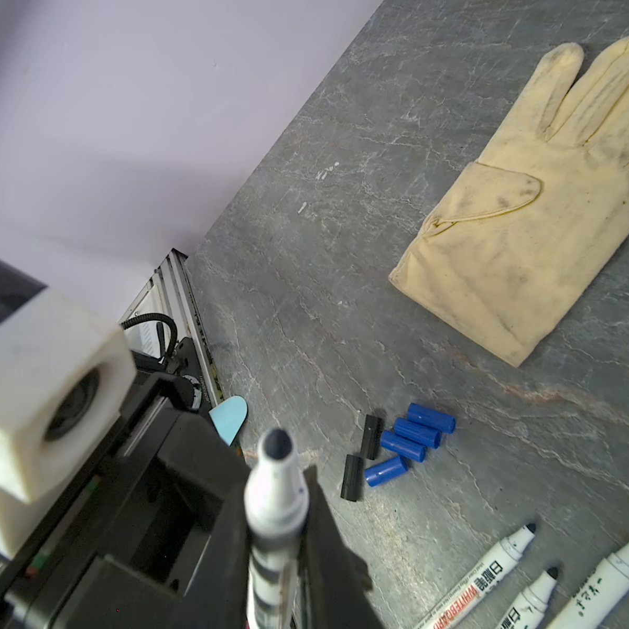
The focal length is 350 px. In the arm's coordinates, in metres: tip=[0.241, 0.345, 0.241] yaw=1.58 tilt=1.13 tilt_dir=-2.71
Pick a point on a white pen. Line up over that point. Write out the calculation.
White pen: pixel (274, 486)
Where the gripper would land: (483, 505)
Offset right in the picture ≈ 0.023 m, ignoring height (the point only appears left of the landing spot because of the viewpoint)
Offset up in the picture ≈ 0.003 m
Picture right, in the arm's axes = (cos(yaw), sin(yaw)) = (cos(1.58), sin(1.58)) = (-0.009, 1.000)
Picture up, in the arm's axes = (-sin(yaw), cos(yaw)) = (-1.000, -0.009)
Move = offset right × picture right + offset up × picture up = 0.023 × (-0.009, 1.000) + 0.003 × (-1.000, -0.009) = (-0.003, 0.023) m
Goal = tip + move = (0.241, 0.345) + (-0.003, 0.023) = (0.238, 0.368) m
Distance to move = √((-0.003)² + 0.023²) = 0.023 m
Lined up already (within 0.02 m)? 0.023 ≥ 0.02, so no
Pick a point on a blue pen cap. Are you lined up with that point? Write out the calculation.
Blue pen cap: pixel (425, 415)
Where the gripper would land: (483, 505)
Offset right in the picture ≈ -0.023 m
Offset up in the picture ≈ 0.060 m
Picture right, in the arm's axes = (cos(yaw), sin(yaw)) = (cos(1.58), sin(1.58)) = (-0.009, 1.000)
Picture up, in the arm's axes = (-sin(yaw), cos(yaw)) = (-1.000, -0.009)
Move = offset right × picture right + offset up × picture up = -0.023 × (-0.009, 1.000) + 0.060 × (-1.000, -0.009) = (-0.060, -0.024) m
Goal = tip + move = (0.241, 0.345) + (-0.060, -0.024) = (0.181, 0.321) m
Distance to move = √((-0.060)² + (-0.024)²) = 0.065 m
Lined up (within 0.02 m)? 0.065 ≥ 0.02, so no
